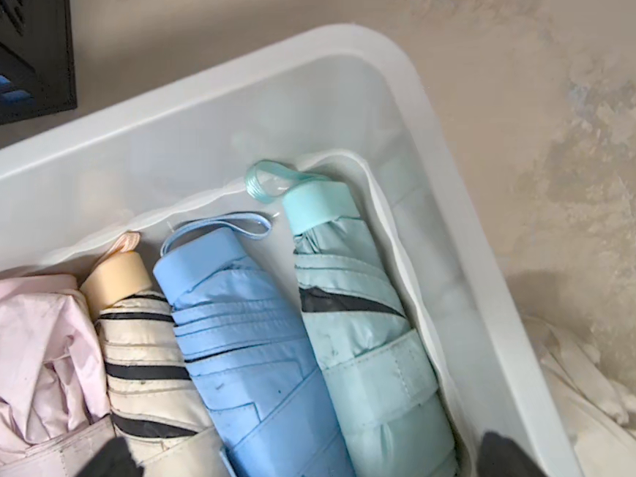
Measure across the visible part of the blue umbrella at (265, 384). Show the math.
Actual size ≈ 6.0 cm
Edges: (205, 405), (317, 366)
Apparent size = √((317 − 205)² + (405 − 366)²) = 119 px
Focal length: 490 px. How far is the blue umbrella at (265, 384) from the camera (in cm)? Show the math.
Depth = focal length × actual size ÷ apparent size = 490 × 6.0 ÷ 119 = 24.7 cm
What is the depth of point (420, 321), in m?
0.27
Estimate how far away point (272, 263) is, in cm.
31.6
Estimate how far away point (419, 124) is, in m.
0.18
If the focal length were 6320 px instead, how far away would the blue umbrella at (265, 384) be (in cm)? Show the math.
Depth = focal length × actual size ÷ apparent size = 6320 × 6.0 ÷ 119 = 318.7 cm
